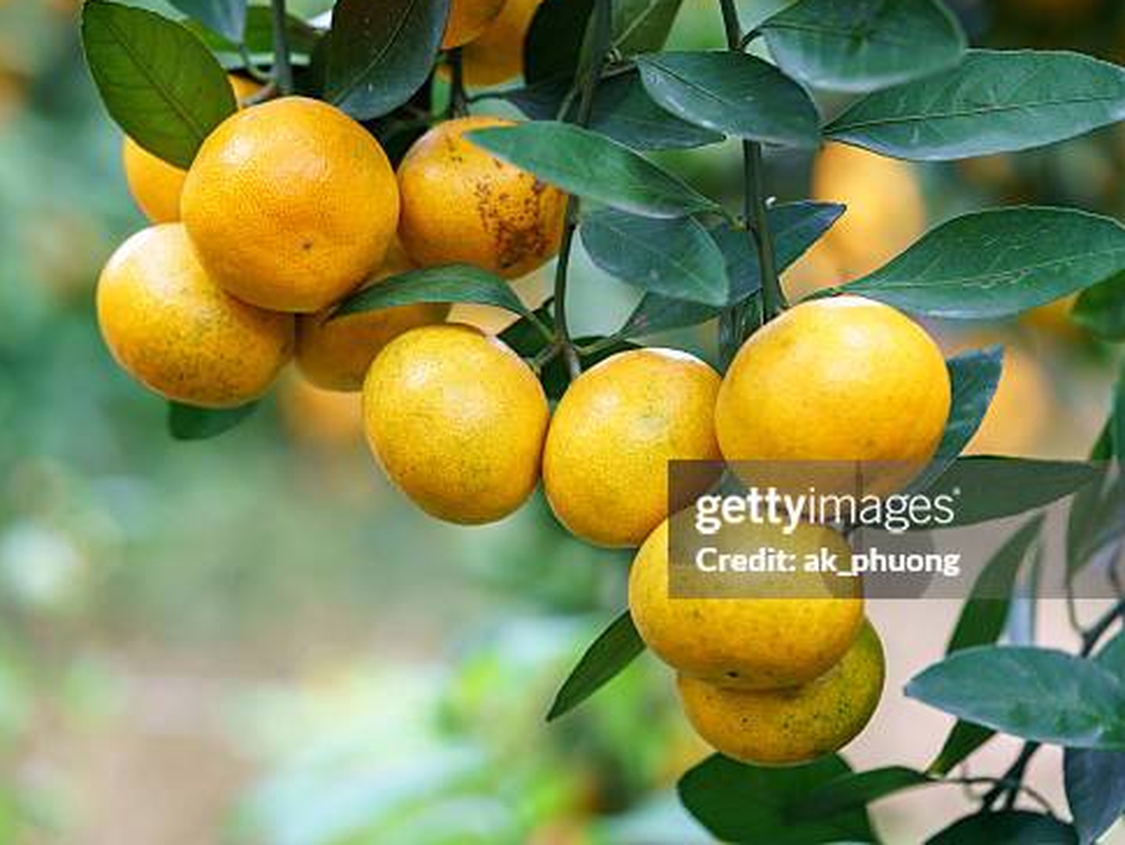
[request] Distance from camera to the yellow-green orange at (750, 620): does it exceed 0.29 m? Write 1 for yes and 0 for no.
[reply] 1
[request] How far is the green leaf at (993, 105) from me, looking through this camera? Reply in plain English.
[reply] From the lens, the green leaf at (993, 105) is about 0.657 m away.
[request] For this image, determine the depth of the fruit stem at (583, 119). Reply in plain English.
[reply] Relative to the camera, the fruit stem at (583, 119) sits at a depth of 0.689 m.
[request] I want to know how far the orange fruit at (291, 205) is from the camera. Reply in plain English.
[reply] The depth at the orange fruit at (291, 205) is 0.675 m.
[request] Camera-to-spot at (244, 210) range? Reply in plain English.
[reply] Measured from the camera, the spot at (244, 210) is 0.681 m away.
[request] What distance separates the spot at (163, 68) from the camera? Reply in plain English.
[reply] The distance between the camera and the spot at (163, 68) comes out to 0.712 m.
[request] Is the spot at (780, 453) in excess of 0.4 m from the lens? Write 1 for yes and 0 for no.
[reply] 1
